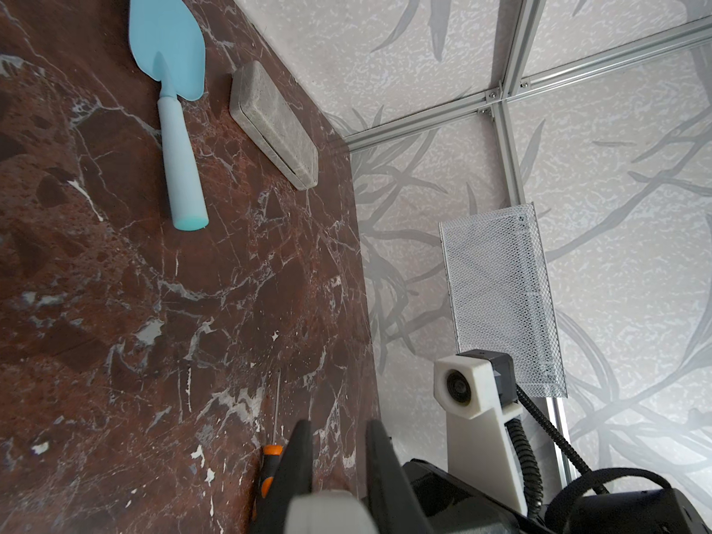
The point at (x=232, y=418) appears at a camera distance of 27 cm.
Of the point at (x=550, y=205) and the point at (x=302, y=443), the one nearer the lens is the point at (x=302, y=443).
The point at (x=421, y=348) lies at roughly 75 cm from the camera.
From the viewpoint of this photo, the point at (x=520, y=234) is 67 cm away.
